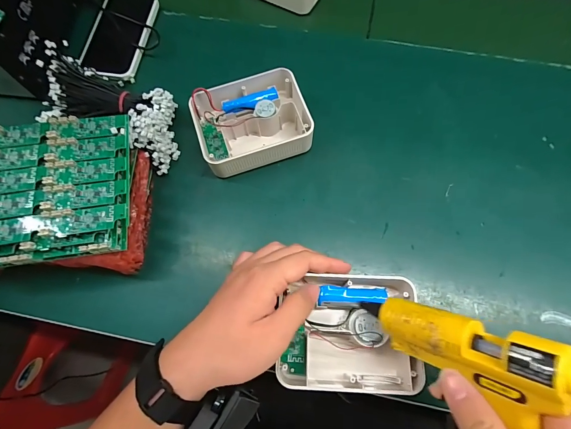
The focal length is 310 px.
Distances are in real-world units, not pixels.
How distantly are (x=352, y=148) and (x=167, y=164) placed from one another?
22.4 centimetres

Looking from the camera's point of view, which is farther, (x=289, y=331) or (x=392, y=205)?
(x=392, y=205)

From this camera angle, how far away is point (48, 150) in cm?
28.9

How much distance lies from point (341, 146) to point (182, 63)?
9.94 inches

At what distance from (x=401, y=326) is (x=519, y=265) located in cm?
20.0

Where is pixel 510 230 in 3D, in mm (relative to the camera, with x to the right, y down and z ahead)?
(252, 18, 345)

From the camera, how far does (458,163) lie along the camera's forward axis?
0.373 meters

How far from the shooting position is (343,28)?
459 mm

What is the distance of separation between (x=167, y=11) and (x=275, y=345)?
1.612 feet

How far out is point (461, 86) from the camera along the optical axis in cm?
40.7

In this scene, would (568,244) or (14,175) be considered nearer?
(14,175)

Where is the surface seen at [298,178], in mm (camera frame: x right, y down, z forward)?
(16, -43, 365)

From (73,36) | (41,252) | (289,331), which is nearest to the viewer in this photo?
(289,331)

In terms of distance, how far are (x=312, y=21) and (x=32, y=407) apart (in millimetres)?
856

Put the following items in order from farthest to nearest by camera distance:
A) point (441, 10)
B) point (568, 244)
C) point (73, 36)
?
point (441, 10) → point (73, 36) → point (568, 244)

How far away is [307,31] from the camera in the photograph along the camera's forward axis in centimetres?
45.3

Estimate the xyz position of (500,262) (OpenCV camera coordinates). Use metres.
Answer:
(0.233, 0.051, 0.334)

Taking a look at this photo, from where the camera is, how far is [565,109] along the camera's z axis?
0.391 m

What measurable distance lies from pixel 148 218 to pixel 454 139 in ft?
1.252

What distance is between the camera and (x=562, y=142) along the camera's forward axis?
14.79 inches

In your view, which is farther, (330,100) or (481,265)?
(330,100)

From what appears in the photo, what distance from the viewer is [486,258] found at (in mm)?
335

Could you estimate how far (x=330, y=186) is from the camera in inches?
14.19
